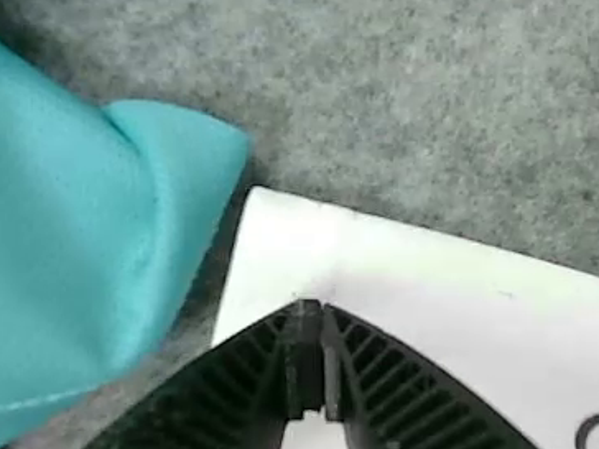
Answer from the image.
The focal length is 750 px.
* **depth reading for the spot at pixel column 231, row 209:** 13.1 centimeters
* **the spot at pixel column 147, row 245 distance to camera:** 11.6 centimeters
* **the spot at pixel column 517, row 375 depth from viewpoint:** 12.9 centimeters
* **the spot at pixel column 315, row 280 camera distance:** 12.7 centimeters
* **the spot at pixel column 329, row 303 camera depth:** 12.8 centimeters
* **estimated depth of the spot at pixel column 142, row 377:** 13.7 centimeters
